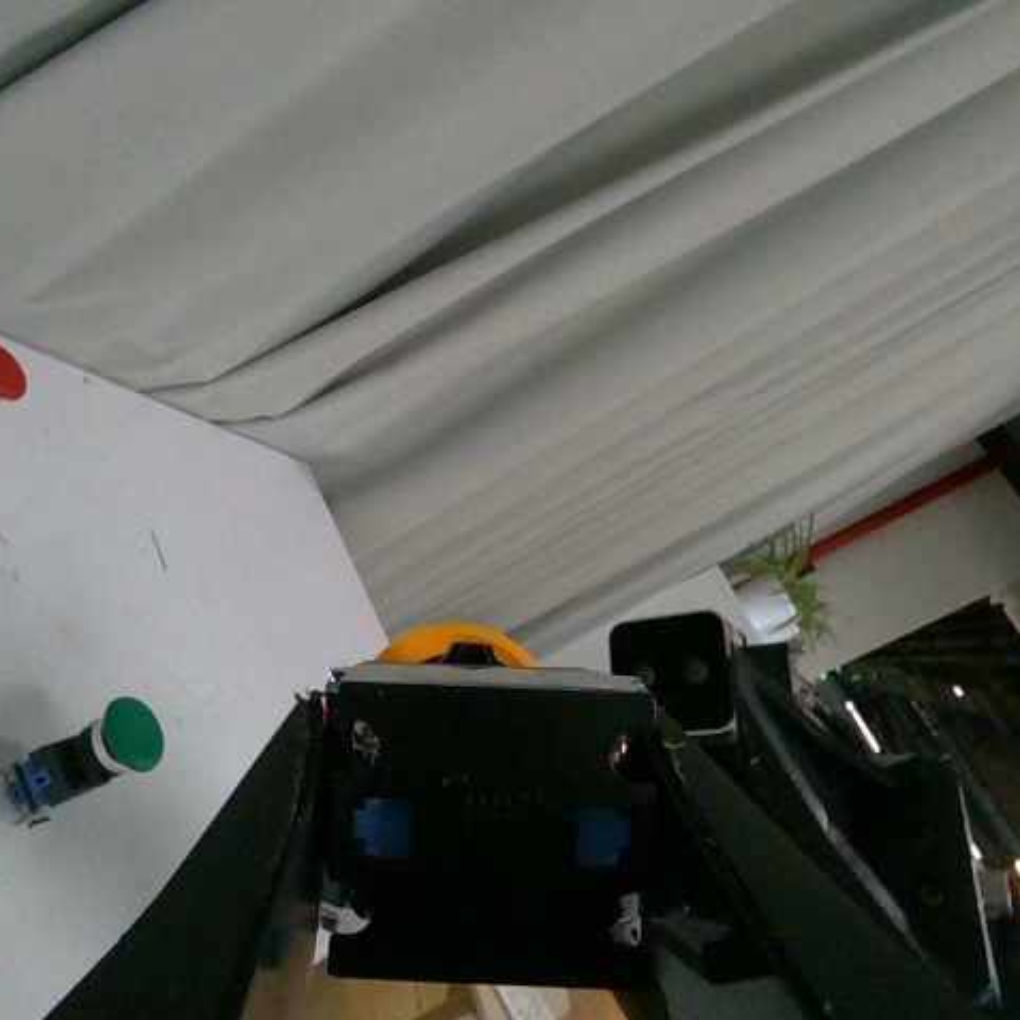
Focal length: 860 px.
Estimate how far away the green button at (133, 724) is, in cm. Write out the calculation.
Actual span: about 3.3 cm
Endpoints: (133, 700), (133, 768)
Apparent span = 768 - 700 = 68 px
Depth = focal length * actual span / apparent span = 860 * 3.3 / 68 = 41.7 cm
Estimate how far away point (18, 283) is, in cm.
54.9
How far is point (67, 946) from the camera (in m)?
0.403
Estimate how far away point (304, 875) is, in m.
0.077
